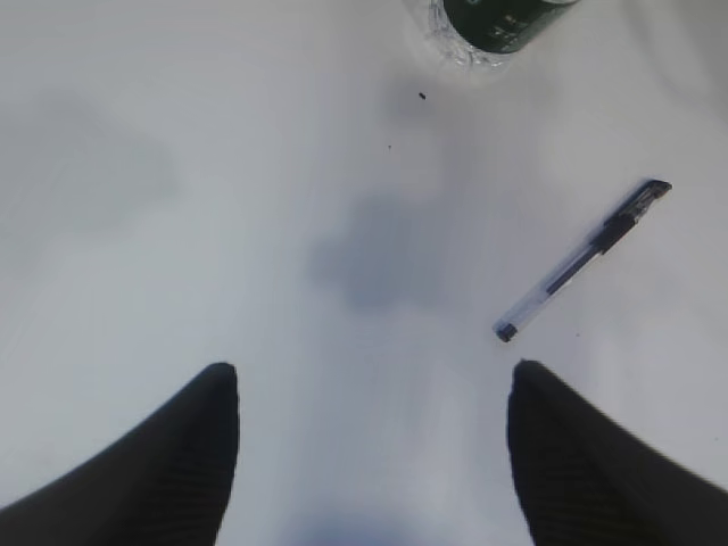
Horizontally speaking, is the pen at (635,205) right of the tool tip? Return a boolean. true
The bottle relative to the end effector axis, up/down, as seen from the wrist camera? Use centimeters. Tell me briefly. Roughly 7.5 centimetres up.
if the hand moves 30 centimetres straight ahead, does it still fall short of the bottle
Return a boolean. false
side-to-side offset of the bottle from fingertips
Use centimeters. Tell me briefly. It's 5.6 centimetres right.
